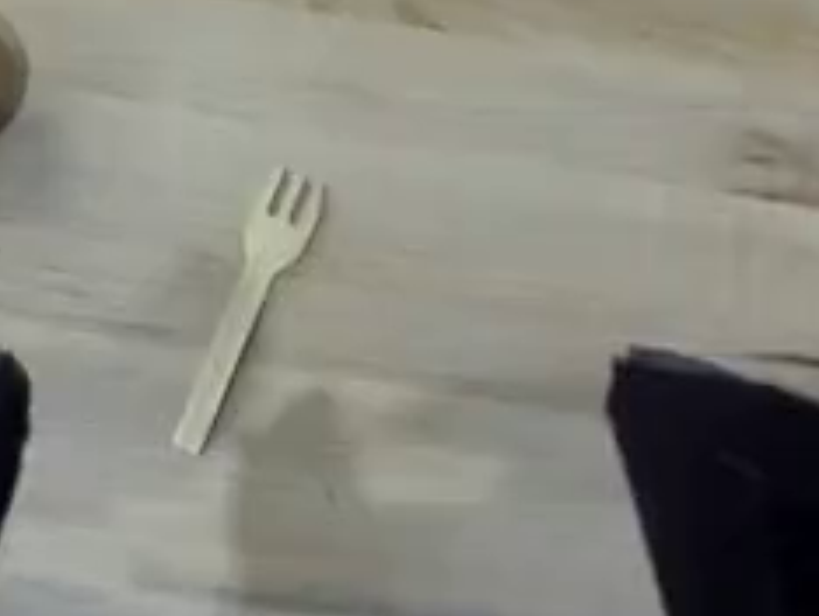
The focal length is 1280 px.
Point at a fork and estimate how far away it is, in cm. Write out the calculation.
Pixel: (250, 313)
Opposite edges: (172, 440), (304, 177)
Size in pixels = sqrt((304 - 172)^2 + (440 - 177)^2) = 294 px
Physical size: about 11.0 cm
Distance from the camera = focal length * physical size / size in pixels = 1280 * 11.0 / 294 = 47.9 cm
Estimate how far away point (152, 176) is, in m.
0.487
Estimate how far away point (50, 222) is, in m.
0.485
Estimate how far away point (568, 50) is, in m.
0.490
